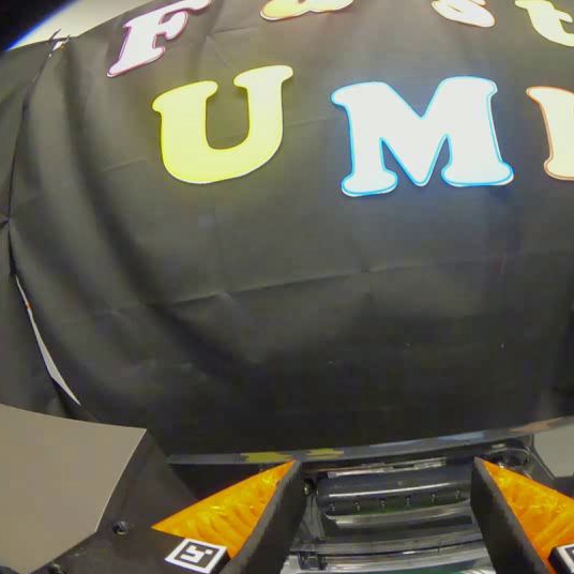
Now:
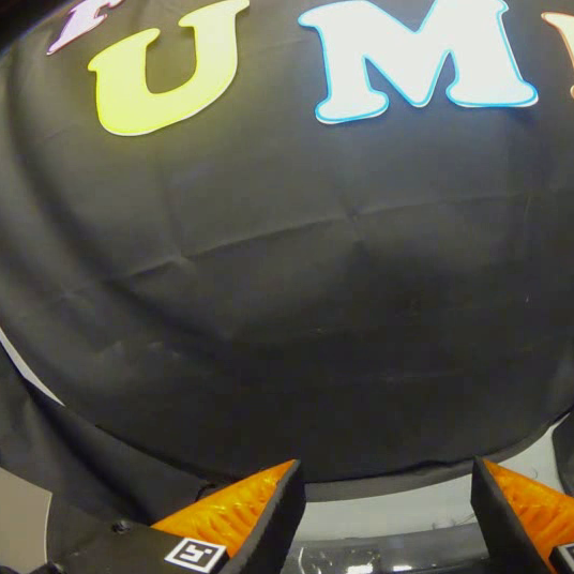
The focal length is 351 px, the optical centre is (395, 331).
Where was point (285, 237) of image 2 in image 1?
[310, 284]
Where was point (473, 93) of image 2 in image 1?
[462, 175]
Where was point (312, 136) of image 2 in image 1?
[337, 204]
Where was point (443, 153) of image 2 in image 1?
[437, 224]
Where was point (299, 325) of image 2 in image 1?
[314, 357]
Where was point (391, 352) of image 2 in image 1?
[388, 385]
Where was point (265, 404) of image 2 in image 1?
[276, 425]
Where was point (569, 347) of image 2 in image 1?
[544, 388]
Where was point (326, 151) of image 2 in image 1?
[347, 217]
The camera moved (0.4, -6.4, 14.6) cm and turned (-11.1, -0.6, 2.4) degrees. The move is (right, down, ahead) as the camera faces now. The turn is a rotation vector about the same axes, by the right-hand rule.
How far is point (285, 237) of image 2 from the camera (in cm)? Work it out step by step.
In image 1: (310, 284)
Lens distortion: too large to triangulate
Depth ≈ 55.6 cm
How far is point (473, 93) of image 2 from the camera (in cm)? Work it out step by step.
In image 1: (462, 175)
Lens distortion: too large to triangulate
Depth ≈ 44.2 cm
